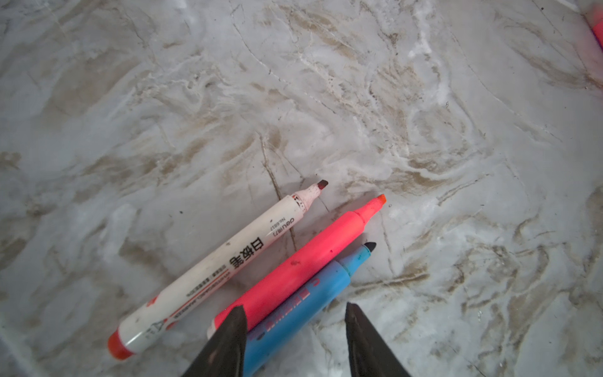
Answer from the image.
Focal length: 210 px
1. If the camera pans left, will the red cap located at (118,350) drift toward the middle of the frame?
yes
2. Which way should the white pen located at (145,325) slide to reach the farther side edge of the photo, right or left?
right
3. If a scanner moves across this frame left to right, which of the red cap located at (118,350) or the blue pen located at (294,313) gets scanned earlier?
the red cap
